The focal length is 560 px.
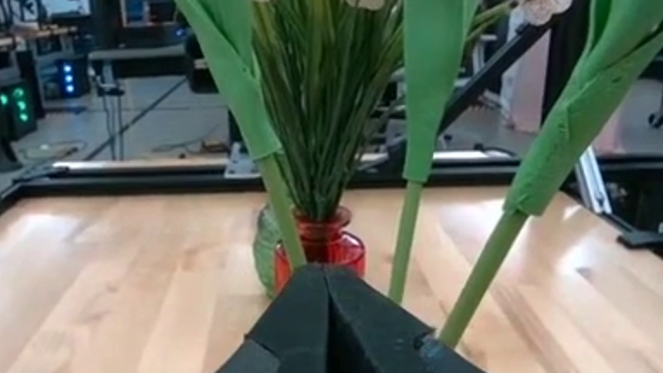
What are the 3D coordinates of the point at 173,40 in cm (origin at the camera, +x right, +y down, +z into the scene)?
(-43.4, -39.9, 150.5)

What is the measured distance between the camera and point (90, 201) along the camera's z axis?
739mm

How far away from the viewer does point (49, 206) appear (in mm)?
725

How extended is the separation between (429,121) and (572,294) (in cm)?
38.4

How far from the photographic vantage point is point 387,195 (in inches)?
29.36

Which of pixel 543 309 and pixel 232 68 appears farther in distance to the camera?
pixel 543 309

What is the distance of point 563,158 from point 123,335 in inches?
15.94

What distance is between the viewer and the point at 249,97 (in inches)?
5.81

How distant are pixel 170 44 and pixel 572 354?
134.7 cm

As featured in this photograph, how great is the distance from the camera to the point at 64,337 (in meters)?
0.425

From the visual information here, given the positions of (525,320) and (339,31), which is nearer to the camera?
(339,31)

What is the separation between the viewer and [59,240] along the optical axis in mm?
608

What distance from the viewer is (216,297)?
1.598ft

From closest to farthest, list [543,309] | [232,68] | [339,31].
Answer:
1. [232,68]
2. [339,31]
3. [543,309]

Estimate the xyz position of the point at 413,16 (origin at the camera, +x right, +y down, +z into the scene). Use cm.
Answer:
(2.2, -4.8, 16.2)

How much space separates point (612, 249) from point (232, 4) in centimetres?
54.4

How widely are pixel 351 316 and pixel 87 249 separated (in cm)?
57.4

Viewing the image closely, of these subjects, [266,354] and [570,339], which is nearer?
[266,354]

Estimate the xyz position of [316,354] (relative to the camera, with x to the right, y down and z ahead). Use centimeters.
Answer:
(-0.2, 2.1, 7.0)

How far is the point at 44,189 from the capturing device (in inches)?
30.59

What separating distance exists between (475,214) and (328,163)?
16.38 inches

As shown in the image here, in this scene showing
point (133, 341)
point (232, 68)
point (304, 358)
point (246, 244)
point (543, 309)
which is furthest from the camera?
point (246, 244)

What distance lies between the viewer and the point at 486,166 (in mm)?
847
